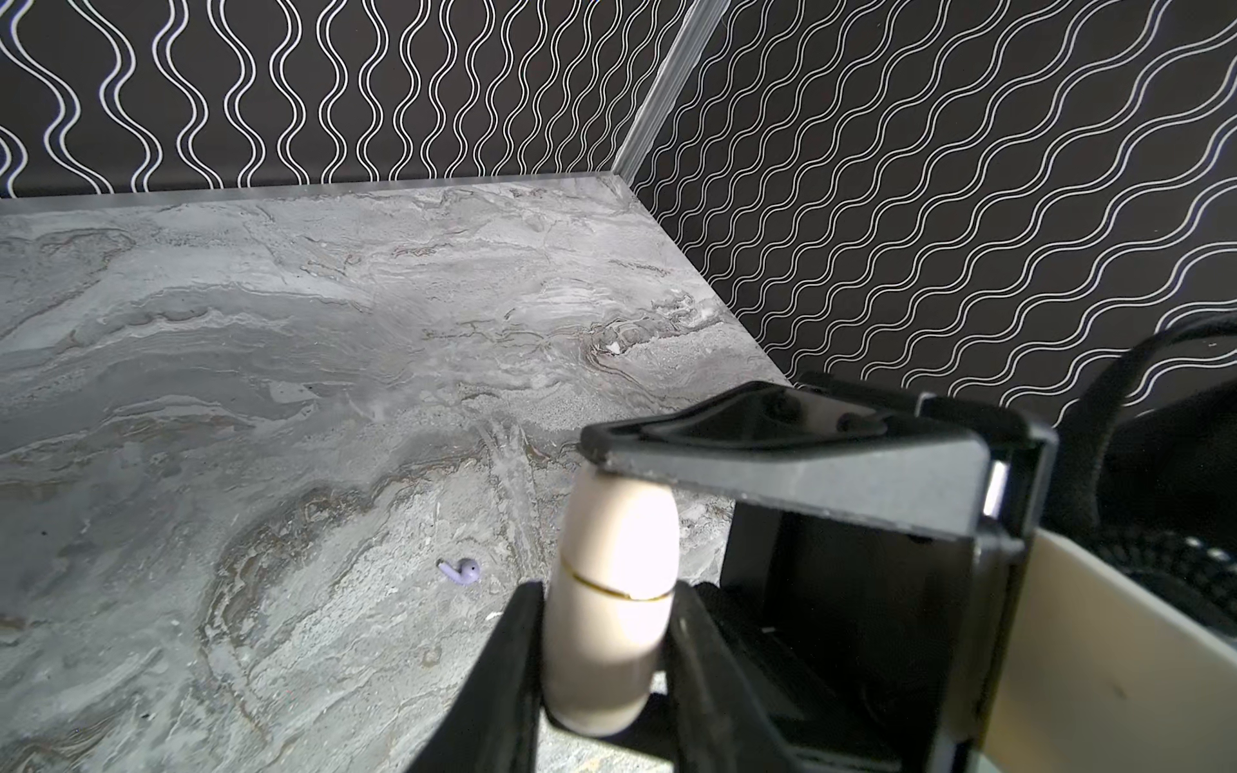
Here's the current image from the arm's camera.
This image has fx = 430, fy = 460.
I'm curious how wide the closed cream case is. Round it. Approx. 2 centimeters
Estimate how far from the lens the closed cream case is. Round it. Approx. 8 centimeters
